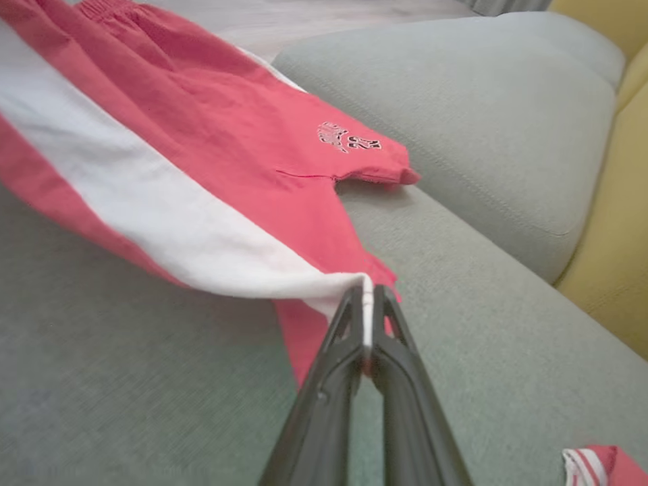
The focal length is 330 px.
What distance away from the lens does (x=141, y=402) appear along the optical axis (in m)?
0.147

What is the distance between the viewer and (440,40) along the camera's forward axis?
67.3cm

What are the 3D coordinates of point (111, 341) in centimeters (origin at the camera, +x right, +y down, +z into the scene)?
(-9.8, 4.6, 16.2)

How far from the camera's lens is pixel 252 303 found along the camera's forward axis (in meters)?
0.187

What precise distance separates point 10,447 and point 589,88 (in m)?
1.216

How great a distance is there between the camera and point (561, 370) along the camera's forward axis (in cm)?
21.1

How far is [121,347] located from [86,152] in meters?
0.086

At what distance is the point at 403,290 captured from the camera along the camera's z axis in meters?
0.219

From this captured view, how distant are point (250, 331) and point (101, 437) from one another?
0.240ft

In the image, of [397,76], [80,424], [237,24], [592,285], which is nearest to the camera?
[80,424]

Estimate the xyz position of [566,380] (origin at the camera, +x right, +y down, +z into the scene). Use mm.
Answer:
(170, 96, 207)

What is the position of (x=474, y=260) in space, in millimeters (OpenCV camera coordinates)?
(128, 14, 270)

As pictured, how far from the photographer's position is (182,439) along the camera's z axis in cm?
14.1

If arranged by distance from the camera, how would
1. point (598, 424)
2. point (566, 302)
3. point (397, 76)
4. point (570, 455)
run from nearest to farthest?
point (570, 455) → point (598, 424) → point (566, 302) → point (397, 76)

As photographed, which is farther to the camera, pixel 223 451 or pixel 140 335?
pixel 140 335

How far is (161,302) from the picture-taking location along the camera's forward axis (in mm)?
178

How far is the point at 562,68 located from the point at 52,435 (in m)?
1.178

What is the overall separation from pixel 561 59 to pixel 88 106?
47.74 inches

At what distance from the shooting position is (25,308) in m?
0.165

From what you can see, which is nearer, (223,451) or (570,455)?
(223,451)

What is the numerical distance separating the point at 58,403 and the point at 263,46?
1.414 meters

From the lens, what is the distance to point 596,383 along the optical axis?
0.702 feet

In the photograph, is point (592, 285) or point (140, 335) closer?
point (140, 335)
